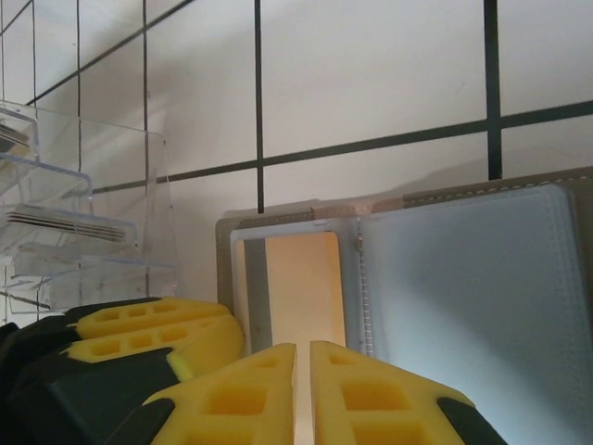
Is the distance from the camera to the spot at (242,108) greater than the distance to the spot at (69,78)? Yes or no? no
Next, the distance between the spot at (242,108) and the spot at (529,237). 136 millimeters
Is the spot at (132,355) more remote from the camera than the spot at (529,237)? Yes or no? yes
